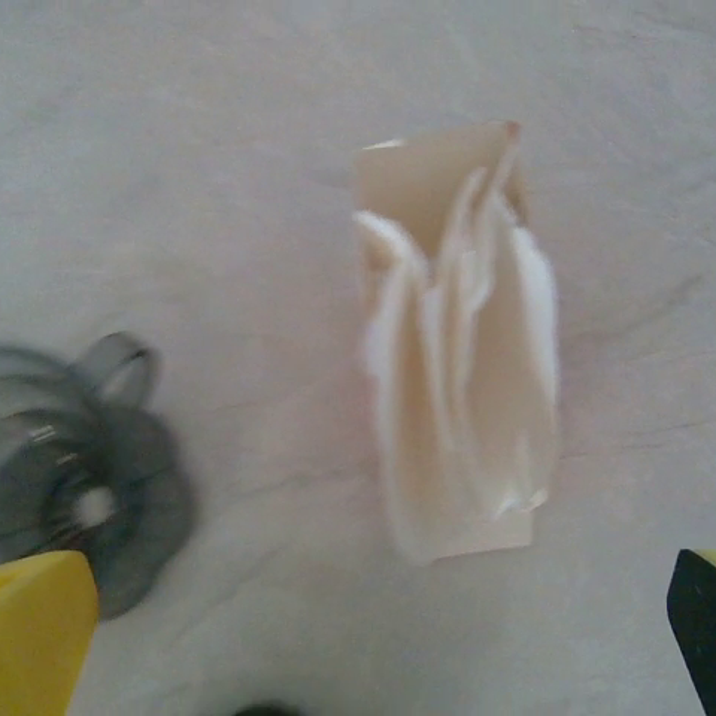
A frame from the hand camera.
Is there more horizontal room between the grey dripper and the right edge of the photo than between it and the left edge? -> yes
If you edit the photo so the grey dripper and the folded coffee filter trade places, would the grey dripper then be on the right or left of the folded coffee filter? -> right
